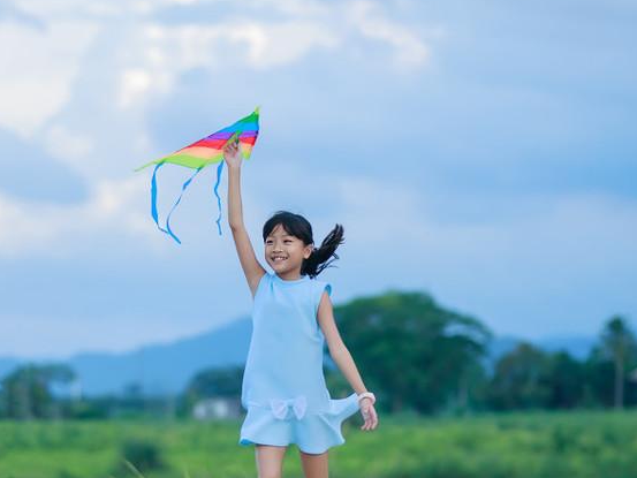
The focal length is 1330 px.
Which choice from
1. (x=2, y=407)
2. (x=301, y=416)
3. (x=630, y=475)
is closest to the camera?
(x=301, y=416)

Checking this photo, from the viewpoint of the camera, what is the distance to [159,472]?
39.1 metres

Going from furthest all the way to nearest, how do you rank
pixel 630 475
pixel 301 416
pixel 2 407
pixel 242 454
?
pixel 2 407 > pixel 242 454 > pixel 630 475 > pixel 301 416

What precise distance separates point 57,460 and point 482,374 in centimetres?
3949

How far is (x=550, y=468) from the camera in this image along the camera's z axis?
35.9 m

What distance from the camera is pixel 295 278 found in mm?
6666

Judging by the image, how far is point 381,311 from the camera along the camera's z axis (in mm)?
75547

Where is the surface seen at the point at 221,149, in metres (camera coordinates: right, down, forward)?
(-0.50, -0.46, 6.83)

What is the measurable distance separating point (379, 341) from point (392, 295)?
5600mm

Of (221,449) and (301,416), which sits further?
(221,449)

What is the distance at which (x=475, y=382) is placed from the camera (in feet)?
253

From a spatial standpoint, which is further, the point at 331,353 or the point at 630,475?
the point at 630,475

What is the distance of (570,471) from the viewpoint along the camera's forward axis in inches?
1383

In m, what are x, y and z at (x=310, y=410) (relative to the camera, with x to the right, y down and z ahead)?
(-0.04, 0.83, 6.41)

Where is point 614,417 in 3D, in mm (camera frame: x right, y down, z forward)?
(13040, 7880, 58952)

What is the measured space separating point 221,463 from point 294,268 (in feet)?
114

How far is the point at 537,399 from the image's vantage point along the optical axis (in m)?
79.5

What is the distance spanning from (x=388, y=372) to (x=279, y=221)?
65.0 m

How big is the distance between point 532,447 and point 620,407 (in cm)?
3532

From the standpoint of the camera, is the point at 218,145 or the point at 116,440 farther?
the point at 116,440

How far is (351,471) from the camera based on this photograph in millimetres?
37314

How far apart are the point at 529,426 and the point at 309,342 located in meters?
47.0

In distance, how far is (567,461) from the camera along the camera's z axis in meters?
36.9
